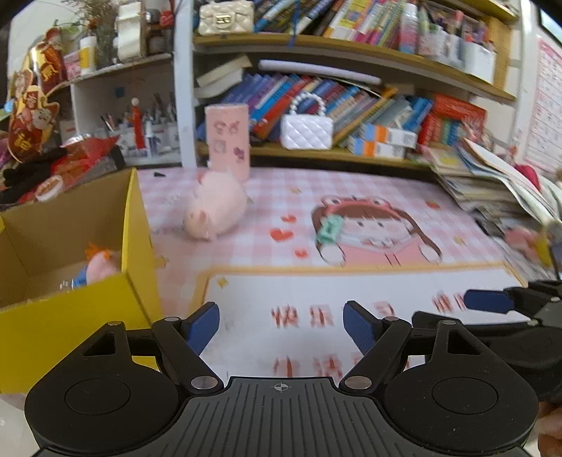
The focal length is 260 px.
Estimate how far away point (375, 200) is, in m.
0.504
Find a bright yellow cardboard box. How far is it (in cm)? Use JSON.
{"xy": [57, 242], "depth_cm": 27.1}
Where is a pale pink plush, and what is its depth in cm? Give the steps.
Location: (217, 205)
Endpoints: (194, 195), (240, 219)
Span in pixels = √((240 − 194)² + (219 − 195)²) = 52 px
True span ≈ 7.6 cm
Depth = focal length × true span / span in pixels = 260 × 7.6 / 52 = 38.0 cm
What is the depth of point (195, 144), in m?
0.591
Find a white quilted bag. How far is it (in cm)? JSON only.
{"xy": [301, 130], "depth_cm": 58.8}
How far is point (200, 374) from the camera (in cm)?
6.2
